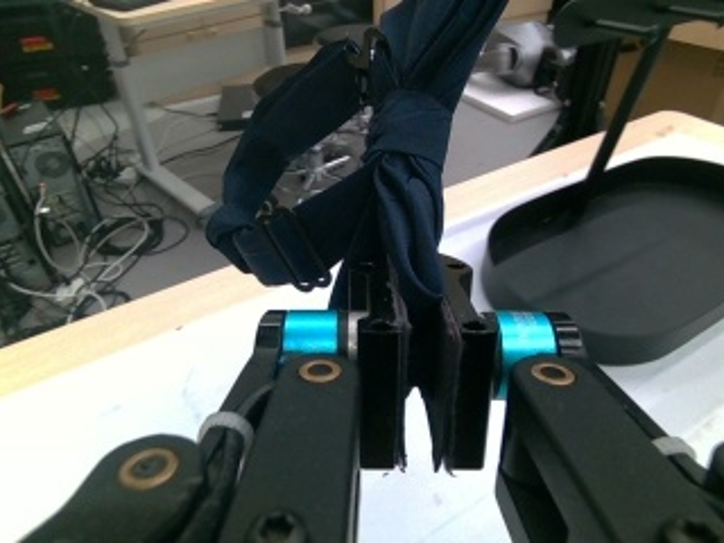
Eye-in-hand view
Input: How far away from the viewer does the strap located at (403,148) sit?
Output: 9.9 centimetres
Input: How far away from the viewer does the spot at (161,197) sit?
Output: 168.0 centimetres
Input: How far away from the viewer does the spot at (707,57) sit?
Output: 169.9 centimetres
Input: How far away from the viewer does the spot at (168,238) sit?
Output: 152.5 centimetres
